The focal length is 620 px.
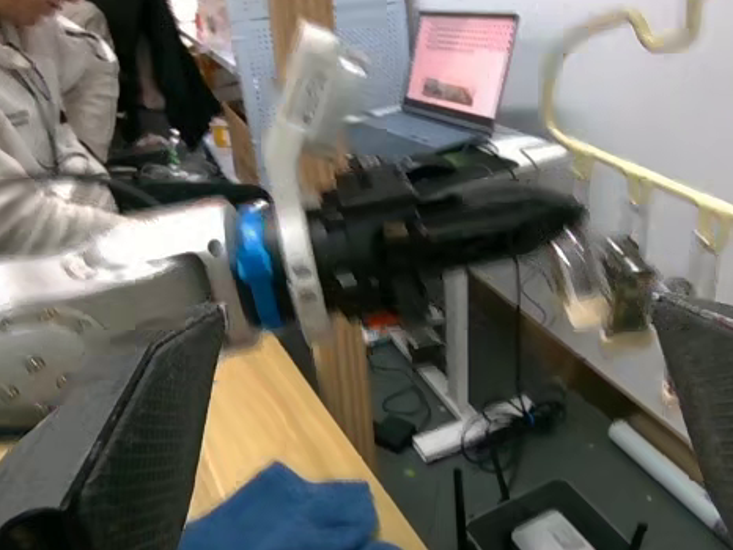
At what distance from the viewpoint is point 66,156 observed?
952 millimetres

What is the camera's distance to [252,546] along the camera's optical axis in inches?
15.41

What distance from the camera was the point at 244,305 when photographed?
0.241 meters

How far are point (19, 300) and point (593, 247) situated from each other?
211 mm

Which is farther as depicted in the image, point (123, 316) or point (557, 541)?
point (557, 541)

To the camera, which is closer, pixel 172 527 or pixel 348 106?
pixel 172 527

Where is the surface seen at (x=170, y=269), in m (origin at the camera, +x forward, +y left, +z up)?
(0.233, 0.073, 0.002)

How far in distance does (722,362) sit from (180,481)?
7.7 centimetres

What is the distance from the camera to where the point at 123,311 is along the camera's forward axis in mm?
229

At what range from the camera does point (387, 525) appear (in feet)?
1.327

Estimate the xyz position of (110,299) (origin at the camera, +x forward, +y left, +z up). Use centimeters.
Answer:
(22.6, 9.2, -0.9)

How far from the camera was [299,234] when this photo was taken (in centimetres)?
23.0

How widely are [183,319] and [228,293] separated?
0.146 m

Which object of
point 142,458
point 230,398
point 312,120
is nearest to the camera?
point 142,458

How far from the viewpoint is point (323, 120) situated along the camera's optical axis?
22.9 centimetres

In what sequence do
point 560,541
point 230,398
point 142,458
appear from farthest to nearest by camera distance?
1. point 560,541
2. point 230,398
3. point 142,458

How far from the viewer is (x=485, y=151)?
113.3cm

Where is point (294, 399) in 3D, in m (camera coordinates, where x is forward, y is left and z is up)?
(0.528, 0.060, -0.105)

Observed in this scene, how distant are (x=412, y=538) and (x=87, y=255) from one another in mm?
268

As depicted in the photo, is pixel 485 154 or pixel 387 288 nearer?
pixel 387 288

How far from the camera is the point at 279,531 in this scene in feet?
1.304

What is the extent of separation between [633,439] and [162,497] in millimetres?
1325
